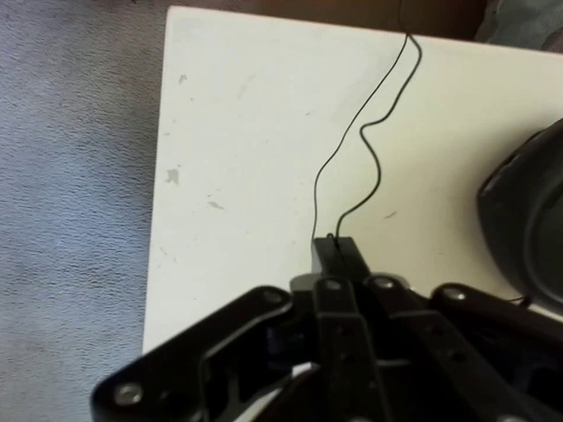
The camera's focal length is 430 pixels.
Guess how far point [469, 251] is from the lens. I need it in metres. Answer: 0.334 m
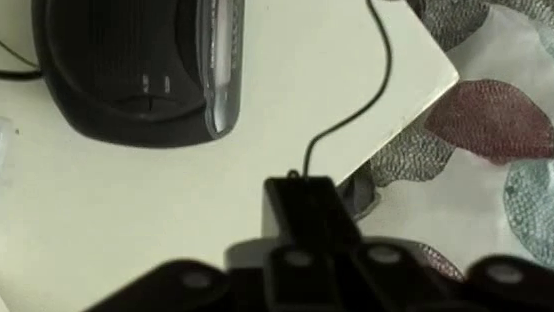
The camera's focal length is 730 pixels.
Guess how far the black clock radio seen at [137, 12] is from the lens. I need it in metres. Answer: 0.340 m
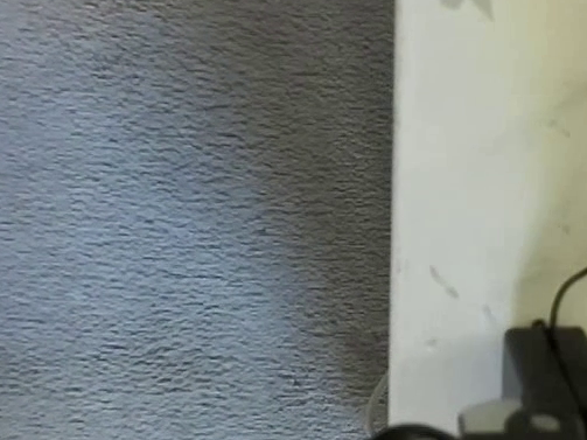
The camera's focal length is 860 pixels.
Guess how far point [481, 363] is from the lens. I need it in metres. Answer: 0.167 m
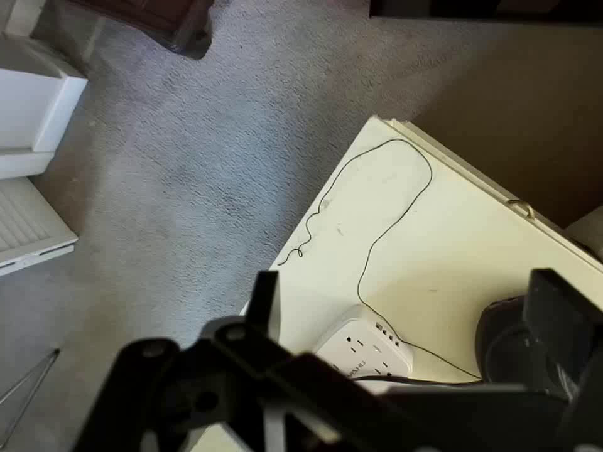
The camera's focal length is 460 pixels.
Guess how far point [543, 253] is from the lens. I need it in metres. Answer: 0.494 m
